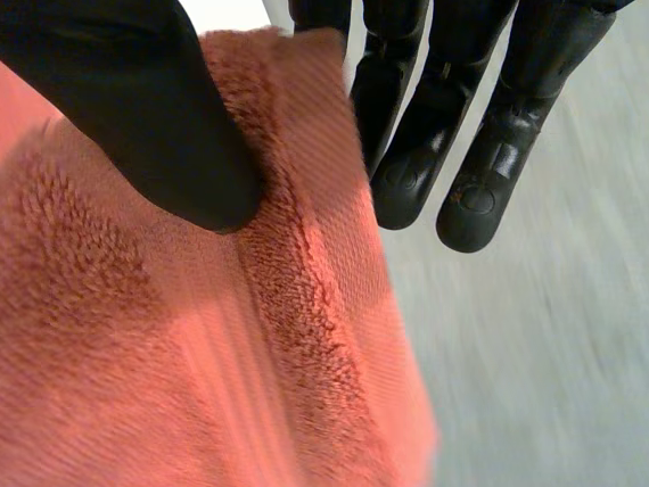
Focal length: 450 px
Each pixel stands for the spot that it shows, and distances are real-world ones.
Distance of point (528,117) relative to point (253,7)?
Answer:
Around 55.5 centimetres
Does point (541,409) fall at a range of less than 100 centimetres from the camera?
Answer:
Yes
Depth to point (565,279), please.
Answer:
Around 54.3 centimetres
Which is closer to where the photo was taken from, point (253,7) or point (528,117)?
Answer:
Point (528,117)
